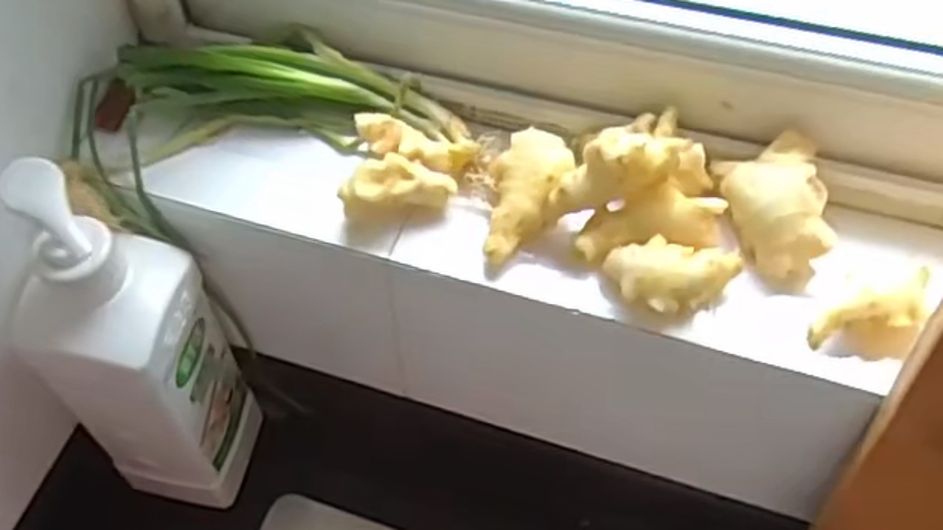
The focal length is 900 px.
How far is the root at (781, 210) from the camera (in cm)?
41.3
